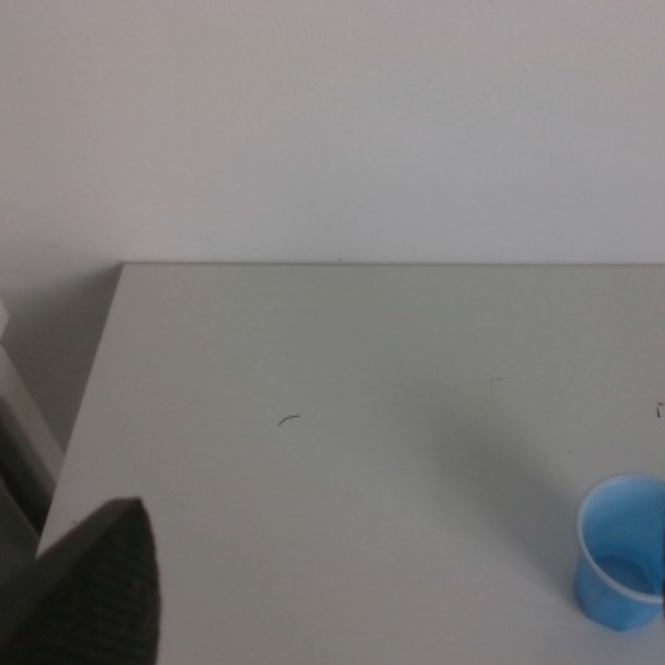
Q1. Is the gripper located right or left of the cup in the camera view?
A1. left

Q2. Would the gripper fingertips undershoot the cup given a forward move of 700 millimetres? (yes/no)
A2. No

